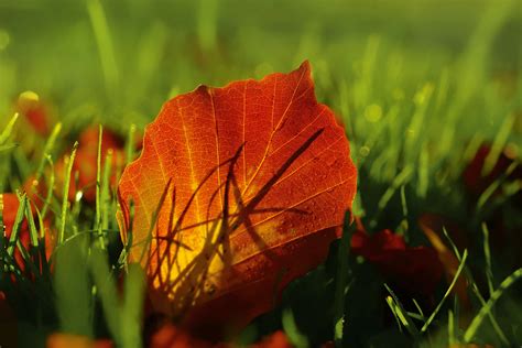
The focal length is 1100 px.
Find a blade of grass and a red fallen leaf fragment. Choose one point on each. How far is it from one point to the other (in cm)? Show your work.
Blade of grass: at (99, 191), depth ≈ 28.8 cm
Red fallen leaf fragment: at (236, 196), depth ≈ 26.4 cm
Gap in the image plane ≈ 3.6 cm
Depth gap = 28.8 - 26.4 = 2.4 cm
Total distance = sqrt(gap in the image plane^2 + depth gap^2) = sqrt(3.6^2 + 2.4^2) = 4.3 cm
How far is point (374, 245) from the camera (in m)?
0.296
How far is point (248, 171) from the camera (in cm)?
26.3
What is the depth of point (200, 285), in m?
0.262
